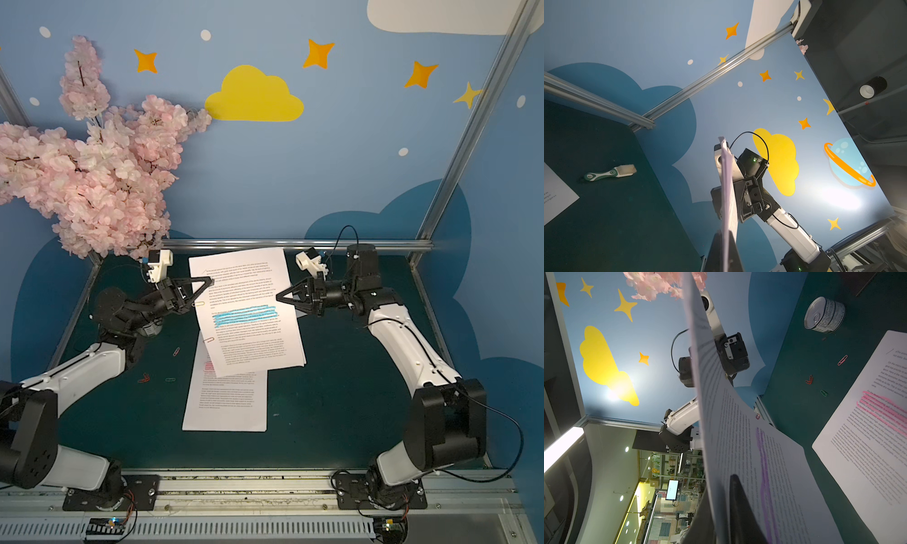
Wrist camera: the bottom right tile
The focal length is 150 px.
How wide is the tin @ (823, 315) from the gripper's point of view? I'd put it at 0.096 m.
